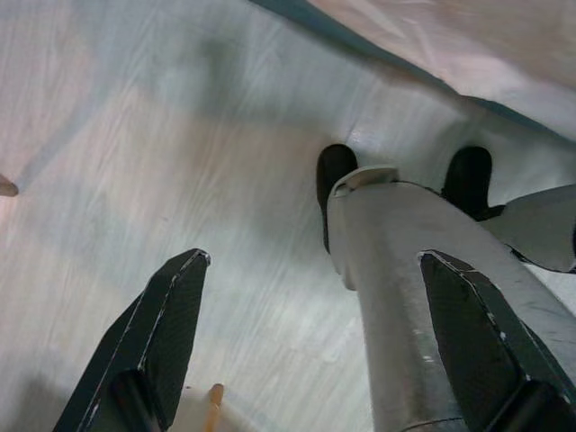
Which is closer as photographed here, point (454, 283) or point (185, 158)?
point (454, 283)

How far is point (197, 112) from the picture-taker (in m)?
0.602

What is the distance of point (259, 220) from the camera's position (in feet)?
2.091

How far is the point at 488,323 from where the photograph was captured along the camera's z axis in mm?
77

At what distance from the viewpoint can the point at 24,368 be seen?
74.9 centimetres

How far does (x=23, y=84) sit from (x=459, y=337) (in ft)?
2.503

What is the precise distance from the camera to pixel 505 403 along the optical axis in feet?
0.238

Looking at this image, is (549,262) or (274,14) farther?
(274,14)

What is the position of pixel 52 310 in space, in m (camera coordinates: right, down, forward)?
(-0.459, 0.185, 0.707)

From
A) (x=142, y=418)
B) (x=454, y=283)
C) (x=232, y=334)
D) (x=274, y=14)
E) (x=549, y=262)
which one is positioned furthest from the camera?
(x=232, y=334)

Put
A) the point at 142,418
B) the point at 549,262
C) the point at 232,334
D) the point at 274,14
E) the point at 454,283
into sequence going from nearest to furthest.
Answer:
the point at 142,418, the point at 454,283, the point at 549,262, the point at 274,14, the point at 232,334

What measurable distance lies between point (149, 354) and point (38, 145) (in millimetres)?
712

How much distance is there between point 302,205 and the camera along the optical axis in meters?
0.626

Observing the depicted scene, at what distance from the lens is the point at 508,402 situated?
0.072 metres

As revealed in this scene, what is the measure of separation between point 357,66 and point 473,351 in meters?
0.556

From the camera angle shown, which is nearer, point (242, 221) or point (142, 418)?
point (142, 418)

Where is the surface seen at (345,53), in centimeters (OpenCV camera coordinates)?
(8.4, -25.0, 56.7)

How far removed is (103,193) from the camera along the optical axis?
2.114 feet

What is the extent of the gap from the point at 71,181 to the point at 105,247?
13.1 centimetres

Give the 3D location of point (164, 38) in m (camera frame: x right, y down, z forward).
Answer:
(-0.201, -0.282, 0.584)

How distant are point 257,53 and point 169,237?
34.6 centimetres

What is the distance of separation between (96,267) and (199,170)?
0.895ft

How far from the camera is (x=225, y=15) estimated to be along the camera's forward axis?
1.869 feet
